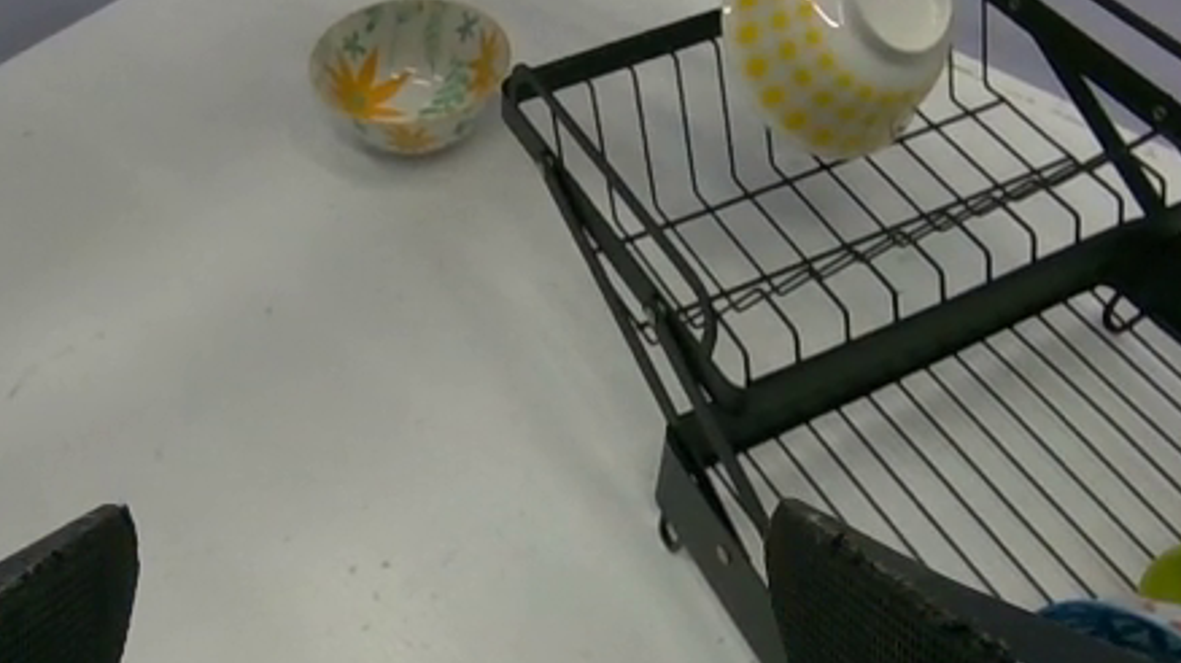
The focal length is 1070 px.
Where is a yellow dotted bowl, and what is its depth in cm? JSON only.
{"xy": [837, 12], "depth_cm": 47.2}
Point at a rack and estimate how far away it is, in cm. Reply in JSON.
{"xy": [1036, 327], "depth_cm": 54.7}
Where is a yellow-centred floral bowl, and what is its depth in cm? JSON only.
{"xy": [405, 71], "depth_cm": 67.4}
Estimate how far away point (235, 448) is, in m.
0.536
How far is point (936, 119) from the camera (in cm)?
64.1
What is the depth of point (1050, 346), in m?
0.539
